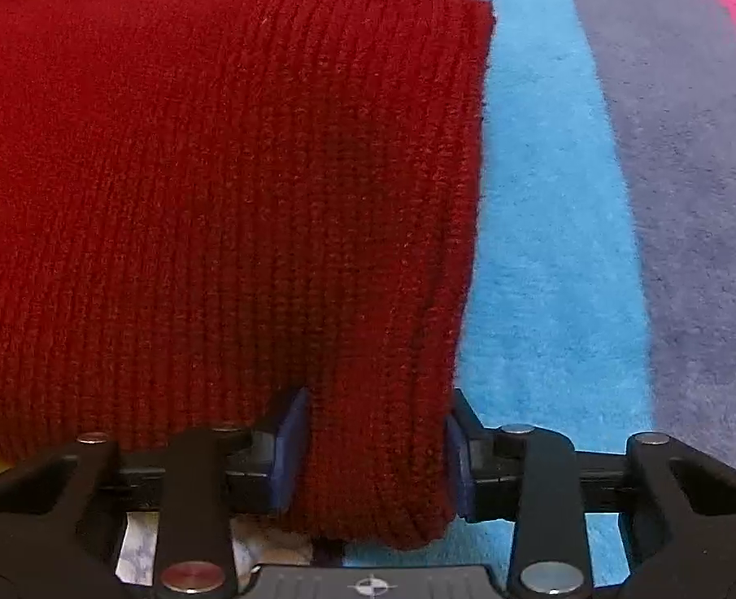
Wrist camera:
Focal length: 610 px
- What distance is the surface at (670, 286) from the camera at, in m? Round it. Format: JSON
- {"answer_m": 0.22}
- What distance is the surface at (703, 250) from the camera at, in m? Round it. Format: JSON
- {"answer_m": 0.23}
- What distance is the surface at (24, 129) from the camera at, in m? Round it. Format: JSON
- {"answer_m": 0.15}
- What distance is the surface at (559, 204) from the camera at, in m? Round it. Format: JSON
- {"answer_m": 0.24}
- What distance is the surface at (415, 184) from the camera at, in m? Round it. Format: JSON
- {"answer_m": 0.13}
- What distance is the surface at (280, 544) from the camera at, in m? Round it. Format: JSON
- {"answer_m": 0.16}
